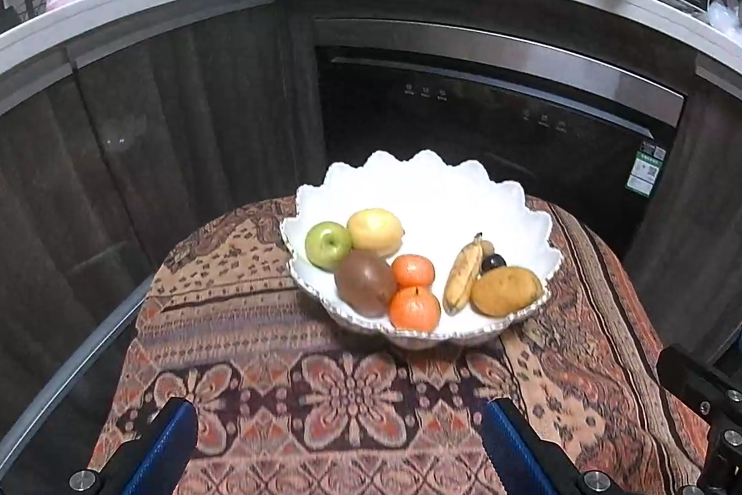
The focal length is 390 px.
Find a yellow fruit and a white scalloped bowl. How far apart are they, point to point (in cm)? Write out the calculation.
Yellow fruit: pixel (376, 230), depth: about 39.2 cm
White scalloped bowl: pixel (443, 205), depth: about 45.4 cm
Gap in the image plane: about 10.0 cm
Depth gap = 45.4 - 39.2 = 6.2 cm
Straight-line distance = sqrt(gap in the image plane^2 + depth gap^2) = sqrt(10.0^2 + 6.2^2) = 11.8 cm
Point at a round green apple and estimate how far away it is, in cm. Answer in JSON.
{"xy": [328, 242], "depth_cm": 38.0}
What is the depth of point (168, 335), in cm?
37.4
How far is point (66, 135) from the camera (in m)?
0.315
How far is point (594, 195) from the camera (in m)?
0.493
